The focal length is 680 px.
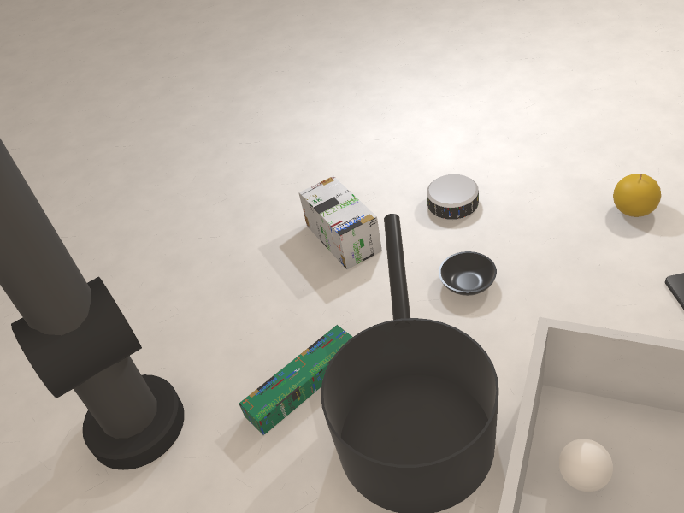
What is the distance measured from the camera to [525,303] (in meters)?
0.976

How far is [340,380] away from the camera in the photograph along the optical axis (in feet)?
2.761

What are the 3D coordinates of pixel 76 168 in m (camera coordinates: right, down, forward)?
(-0.547, -0.182, 1.405)

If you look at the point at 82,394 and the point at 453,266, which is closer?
the point at 82,394

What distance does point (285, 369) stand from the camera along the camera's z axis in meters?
0.914

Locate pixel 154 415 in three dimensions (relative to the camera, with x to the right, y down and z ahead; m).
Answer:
(-0.245, 0.207, 0.889)

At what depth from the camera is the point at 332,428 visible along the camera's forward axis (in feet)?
2.444

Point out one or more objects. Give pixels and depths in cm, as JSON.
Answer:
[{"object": "can", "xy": [452, 197], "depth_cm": 111.2}, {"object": "pot", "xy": [411, 405], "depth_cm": 88.0}, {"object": "ball", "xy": [586, 465], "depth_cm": 73.5}, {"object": "box", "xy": [292, 382], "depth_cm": 89.7}]

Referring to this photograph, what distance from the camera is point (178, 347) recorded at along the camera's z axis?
101.5cm

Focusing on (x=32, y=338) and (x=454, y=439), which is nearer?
(x=32, y=338)

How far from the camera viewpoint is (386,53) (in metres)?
1.554

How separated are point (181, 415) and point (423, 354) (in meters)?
0.332

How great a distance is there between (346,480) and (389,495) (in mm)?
82

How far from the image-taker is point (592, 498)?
761mm

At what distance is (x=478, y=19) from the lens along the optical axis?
1.605 metres

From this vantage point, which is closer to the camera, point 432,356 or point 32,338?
point 32,338

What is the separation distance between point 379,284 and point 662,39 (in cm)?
87.2

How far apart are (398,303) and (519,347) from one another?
19.5 cm
